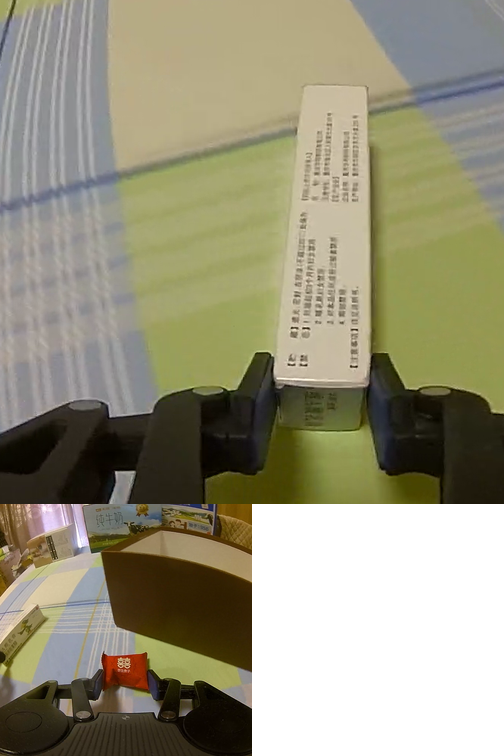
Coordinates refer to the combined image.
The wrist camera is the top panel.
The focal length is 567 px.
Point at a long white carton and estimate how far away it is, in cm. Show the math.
Position in the image: (331, 218)
Endpoints: (285, 257), (371, 257)
Span in the image = 371 - 285 = 86 px
True span ≈ 2.5 cm
Depth = focal length · true span / span in the image = 567 · 2.5 / 86 = 16.5 cm
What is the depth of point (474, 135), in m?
0.26
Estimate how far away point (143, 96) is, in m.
0.27
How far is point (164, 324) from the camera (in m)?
0.20
